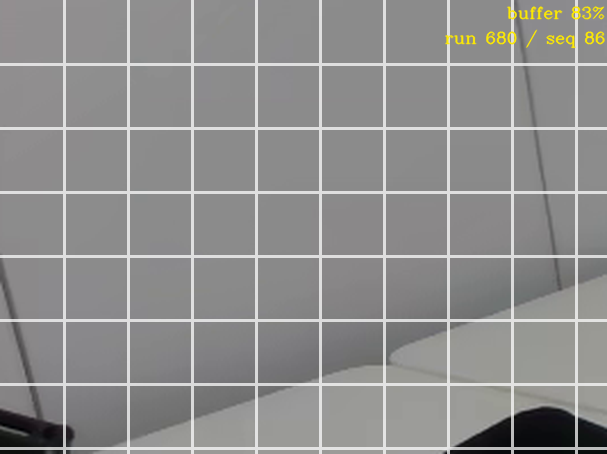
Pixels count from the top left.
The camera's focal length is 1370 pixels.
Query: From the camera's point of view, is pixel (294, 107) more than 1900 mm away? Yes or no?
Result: No.
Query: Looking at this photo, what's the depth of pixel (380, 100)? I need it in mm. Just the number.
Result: 950
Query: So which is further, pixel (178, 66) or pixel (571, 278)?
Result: pixel (571, 278)
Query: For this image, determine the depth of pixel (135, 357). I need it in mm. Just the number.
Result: 899
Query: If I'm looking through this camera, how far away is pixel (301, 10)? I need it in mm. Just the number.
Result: 920
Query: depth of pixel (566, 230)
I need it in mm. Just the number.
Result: 1024
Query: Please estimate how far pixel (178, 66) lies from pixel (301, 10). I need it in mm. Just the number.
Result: 92
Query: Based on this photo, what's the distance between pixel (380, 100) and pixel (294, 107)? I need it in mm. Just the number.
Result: 64
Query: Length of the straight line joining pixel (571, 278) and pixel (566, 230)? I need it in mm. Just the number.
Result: 37
